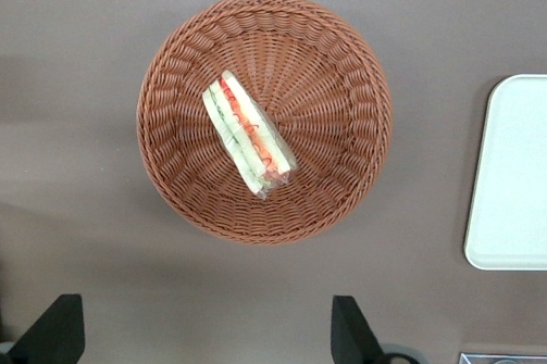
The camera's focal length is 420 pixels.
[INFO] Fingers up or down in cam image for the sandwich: Up
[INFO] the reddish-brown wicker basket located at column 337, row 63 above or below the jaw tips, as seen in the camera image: Above
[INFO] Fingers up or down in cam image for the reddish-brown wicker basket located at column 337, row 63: Up
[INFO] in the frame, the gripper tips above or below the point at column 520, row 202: Below
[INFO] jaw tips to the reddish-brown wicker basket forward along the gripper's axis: 361 millimeters
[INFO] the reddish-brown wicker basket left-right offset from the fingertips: 128 millimeters right
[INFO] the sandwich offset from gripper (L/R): 22 millimeters right
